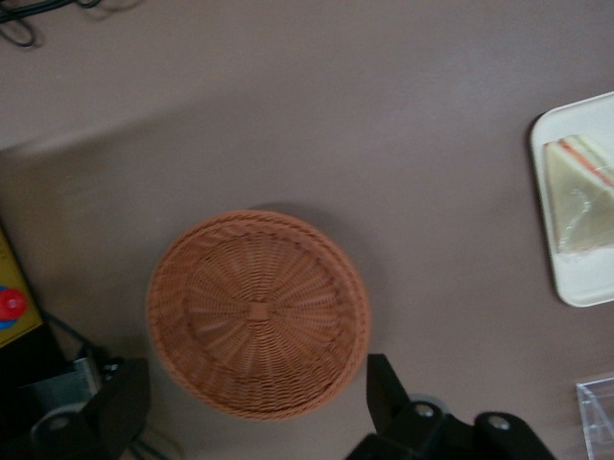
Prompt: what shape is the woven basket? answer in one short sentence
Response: the woven basket is round.

Prompt: i need the depth for the basket at 258,314
Give it in cm. A rough figure will do.
Response: 52 cm

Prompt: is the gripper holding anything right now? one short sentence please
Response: no, the gripper doesn't appear to be holding anything.

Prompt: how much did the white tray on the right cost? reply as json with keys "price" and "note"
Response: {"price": null, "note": "can't tell the price from the photo"}

Prompt: What's the distance to the surface at 380,399 from the camera position? Give it in cm. A rough figure will do.
Response: 12 cm

Prompt: How much distance separates the camera from the sandwich at 579,205? Give it in cm. A rough figure will do.
Response: 48 cm

Prompt: How far is the surface at 467,195 from where the picture was taken? Give it in cm. A rough figure will do.
Response: 49 cm

